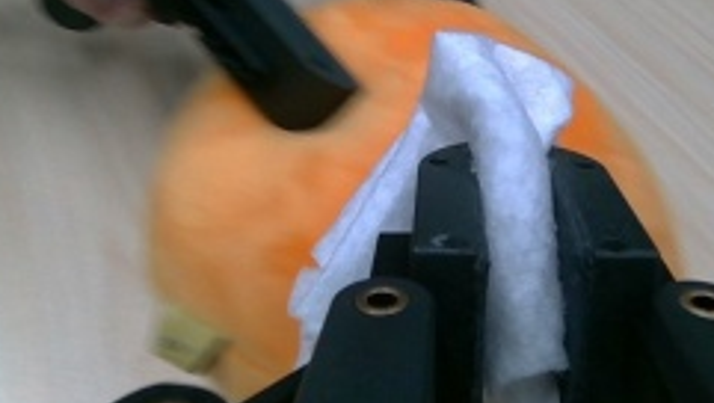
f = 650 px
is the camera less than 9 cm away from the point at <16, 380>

No.

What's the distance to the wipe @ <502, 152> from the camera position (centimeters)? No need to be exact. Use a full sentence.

Seen from the camera, the wipe @ <502, 152> lies at a depth of 9 cm.

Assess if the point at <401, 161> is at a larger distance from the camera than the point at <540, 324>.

Yes.

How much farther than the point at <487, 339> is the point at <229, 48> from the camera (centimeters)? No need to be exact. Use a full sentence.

Depth-wise, the point at <229, 48> exceeds the point at <487, 339> by 7 cm.

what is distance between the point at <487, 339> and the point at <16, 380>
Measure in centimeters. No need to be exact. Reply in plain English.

Straight-line distance, the point at <487, 339> to the point at <16, 380>: 16 cm.

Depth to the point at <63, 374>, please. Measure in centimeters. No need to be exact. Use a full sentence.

The camera is separated from the point at <63, 374> by 19 cm.

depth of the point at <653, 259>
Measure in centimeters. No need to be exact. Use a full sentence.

The z-distance from the camera to the point at <653, 259> is 7 cm.

